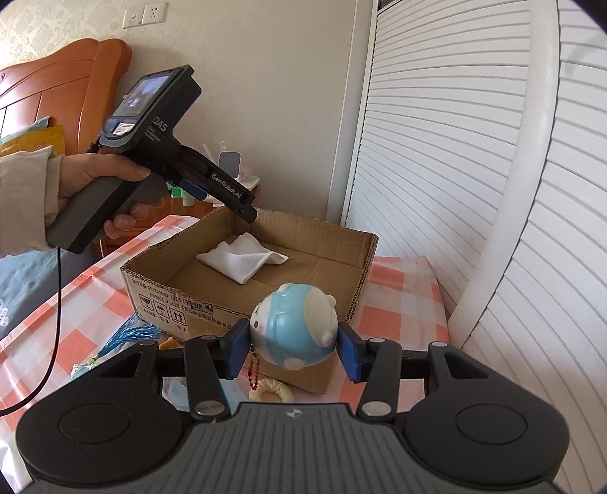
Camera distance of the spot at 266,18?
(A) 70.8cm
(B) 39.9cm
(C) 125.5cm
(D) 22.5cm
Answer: A
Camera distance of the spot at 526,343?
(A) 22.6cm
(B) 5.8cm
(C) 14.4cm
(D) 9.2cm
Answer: A
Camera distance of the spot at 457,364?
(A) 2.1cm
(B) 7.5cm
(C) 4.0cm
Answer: B
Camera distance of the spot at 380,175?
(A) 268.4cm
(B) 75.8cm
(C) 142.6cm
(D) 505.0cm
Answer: B
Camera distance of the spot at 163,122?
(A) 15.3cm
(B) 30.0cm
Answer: A
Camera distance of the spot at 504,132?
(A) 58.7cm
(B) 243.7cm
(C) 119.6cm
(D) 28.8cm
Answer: D
